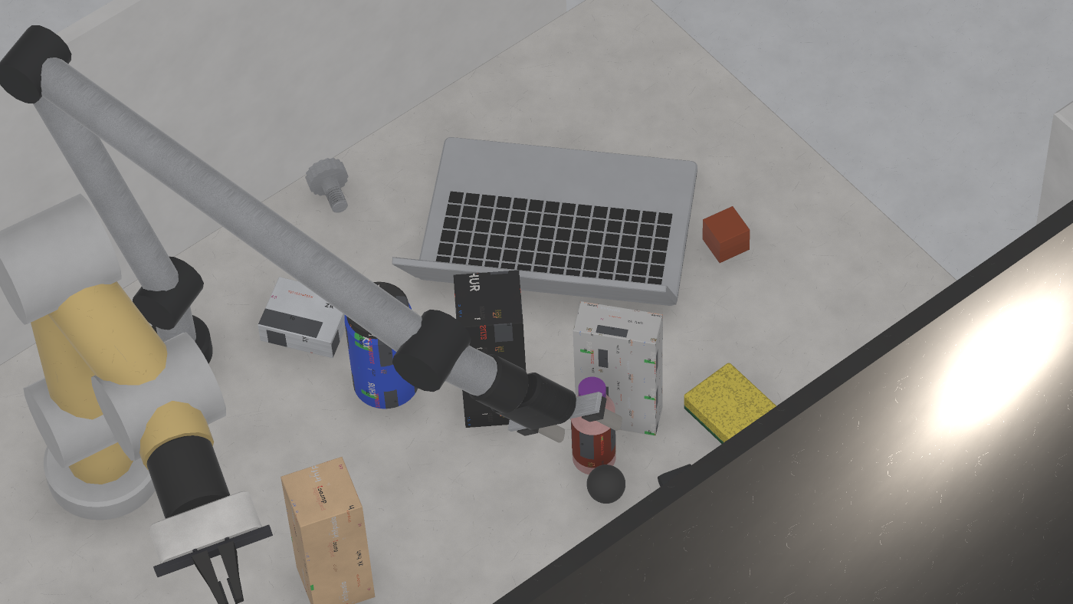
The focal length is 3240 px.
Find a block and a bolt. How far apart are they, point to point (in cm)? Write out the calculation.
Block: at (726, 234), depth ≈ 372.7 cm
Bolt: at (329, 182), depth ≈ 379.8 cm
Offset in the image plane ≈ 46.5 cm
Depth offset = 379.8 - 372.7 = 7.1 cm
Straight-line distance = √(offset in the image plane² + depth offset²) = √(46.5² + 7.1²) = 47.0 cm
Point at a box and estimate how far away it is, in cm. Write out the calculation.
Pixel: (301, 320)
Edge pixels: (266, 305), (341, 337)
Size in pixels = √((341 - 266)² + (337 - 305)²) = 82 px
Real size ≈ 9.5 cm
Depth = focal length · real size / size in pixels = 3240 · 9.5 / 82 = 375.4 cm
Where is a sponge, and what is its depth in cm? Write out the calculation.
Pixel: (726, 402)
Edge pixels: (699, 422), (752, 384)
Size in pixels = √((752 - 699)² + (422 - 384)²) = 65 px
Real size ≈ 7.4 cm
Depth = focal length · real size / size in pixels = 3240 · 7.4 / 65 = 368.9 cm
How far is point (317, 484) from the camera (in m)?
3.374
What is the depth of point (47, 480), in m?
3.570
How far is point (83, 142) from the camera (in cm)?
342.4
